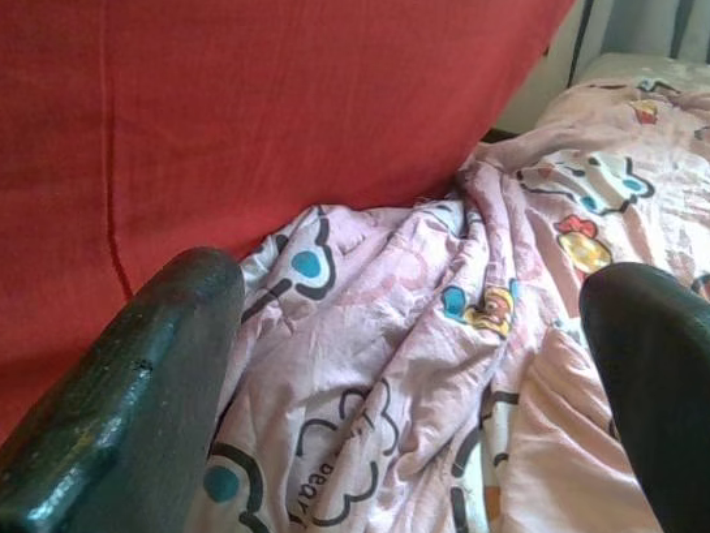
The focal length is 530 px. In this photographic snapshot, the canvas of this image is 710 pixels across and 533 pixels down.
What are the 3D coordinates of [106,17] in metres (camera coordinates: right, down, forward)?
(-0.097, -0.097, 0.203)

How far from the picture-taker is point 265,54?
29.0 cm

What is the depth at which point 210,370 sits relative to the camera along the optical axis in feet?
0.278

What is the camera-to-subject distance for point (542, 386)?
450 mm

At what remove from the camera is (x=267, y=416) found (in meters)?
0.406

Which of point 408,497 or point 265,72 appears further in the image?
point 408,497

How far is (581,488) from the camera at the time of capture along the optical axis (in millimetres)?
371

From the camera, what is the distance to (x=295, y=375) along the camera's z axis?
0.414 metres

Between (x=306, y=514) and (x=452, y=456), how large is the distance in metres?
0.123

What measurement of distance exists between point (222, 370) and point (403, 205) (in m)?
0.656

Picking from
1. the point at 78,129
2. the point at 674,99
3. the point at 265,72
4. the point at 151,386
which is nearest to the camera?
the point at 151,386

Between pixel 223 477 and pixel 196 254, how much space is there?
0.356 metres

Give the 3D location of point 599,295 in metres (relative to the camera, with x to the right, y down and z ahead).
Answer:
(0.045, 0.005, 0.094)

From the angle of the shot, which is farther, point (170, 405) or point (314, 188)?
point (314, 188)

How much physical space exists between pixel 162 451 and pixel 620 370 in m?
0.072

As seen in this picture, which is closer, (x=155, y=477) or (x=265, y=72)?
(x=155, y=477)

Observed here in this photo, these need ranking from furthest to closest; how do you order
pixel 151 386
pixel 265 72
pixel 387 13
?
pixel 387 13 > pixel 265 72 > pixel 151 386

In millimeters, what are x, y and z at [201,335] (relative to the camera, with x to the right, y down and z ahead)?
(-23, 10, 79)

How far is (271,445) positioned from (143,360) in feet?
1.188

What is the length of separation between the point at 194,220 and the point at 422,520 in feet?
0.889

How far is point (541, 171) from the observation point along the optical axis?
0.822 meters

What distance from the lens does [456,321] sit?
18.52 inches

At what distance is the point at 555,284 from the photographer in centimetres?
59.7
